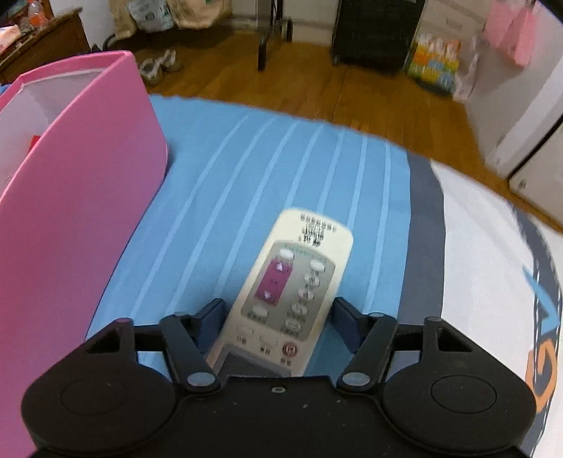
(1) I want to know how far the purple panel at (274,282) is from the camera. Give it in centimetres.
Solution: Approx. 16.1 cm.
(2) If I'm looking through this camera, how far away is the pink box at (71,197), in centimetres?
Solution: Approx. 12.0 cm.
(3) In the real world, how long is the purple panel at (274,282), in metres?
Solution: Approx. 0.027 m.
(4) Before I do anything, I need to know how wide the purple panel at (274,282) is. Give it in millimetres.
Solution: Approx. 15 mm.
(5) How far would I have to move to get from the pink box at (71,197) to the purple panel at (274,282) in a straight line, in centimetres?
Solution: Approx. 13.9 cm.
